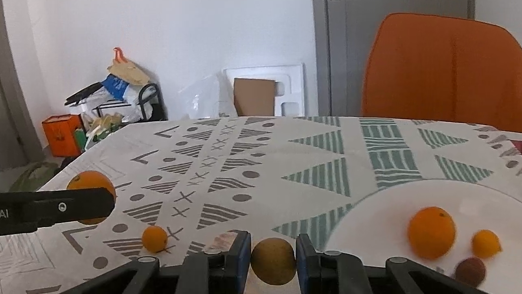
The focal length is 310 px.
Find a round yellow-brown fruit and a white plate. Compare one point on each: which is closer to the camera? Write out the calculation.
Round yellow-brown fruit: pixel (273, 261), depth ≈ 11.8 cm
White plate: pixel (369, 223), depth ≈ 23.0 cm
Compare the depths: 11.8 < 23.0
Answer: round yellow-brown fruit
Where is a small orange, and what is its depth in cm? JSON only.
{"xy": [154, 238], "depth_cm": 25.7}
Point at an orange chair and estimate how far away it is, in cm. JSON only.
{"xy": [454, 72], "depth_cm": 61.9}
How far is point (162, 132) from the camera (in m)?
0.50
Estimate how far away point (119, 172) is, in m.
0.40
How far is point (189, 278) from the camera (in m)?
0.08
